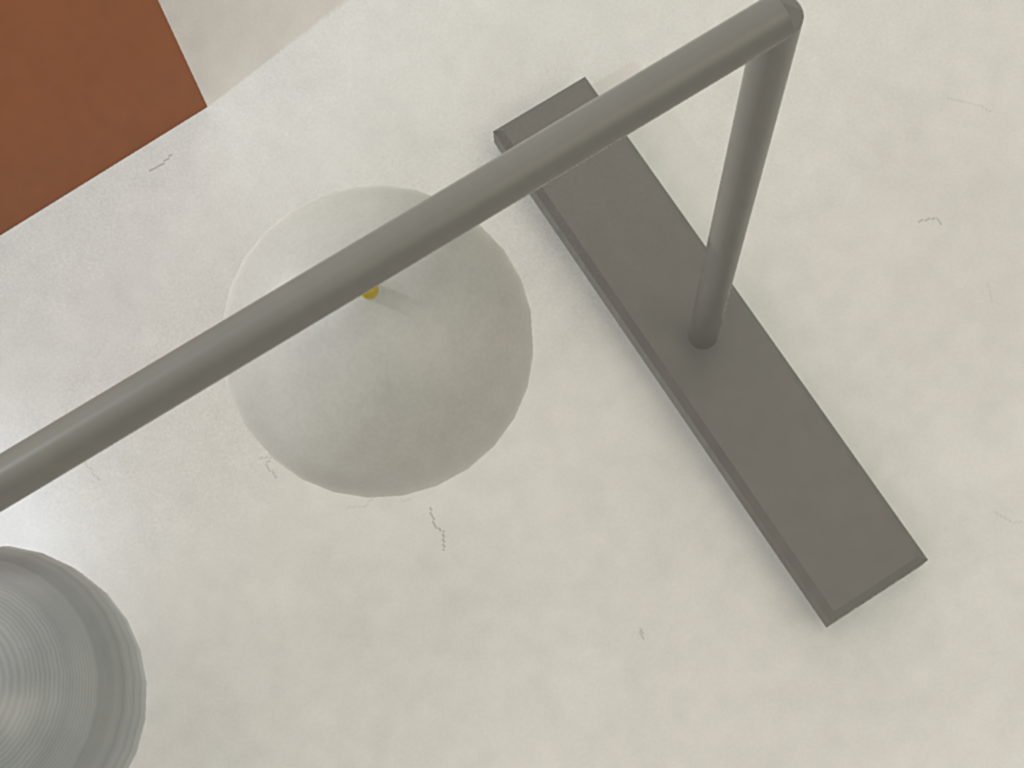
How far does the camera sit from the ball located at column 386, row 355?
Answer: I'd say 11.6 inches.
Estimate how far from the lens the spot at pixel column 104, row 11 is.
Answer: Depth: 16.9 inches.
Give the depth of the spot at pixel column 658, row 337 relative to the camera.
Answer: I'd estimate 18.3 inches.
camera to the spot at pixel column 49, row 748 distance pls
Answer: Close to 13.9 inches.
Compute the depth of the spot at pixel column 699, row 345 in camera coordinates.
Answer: Depth: 18.1 inches.
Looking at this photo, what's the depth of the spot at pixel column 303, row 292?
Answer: I'd estimate 11.0 inches.
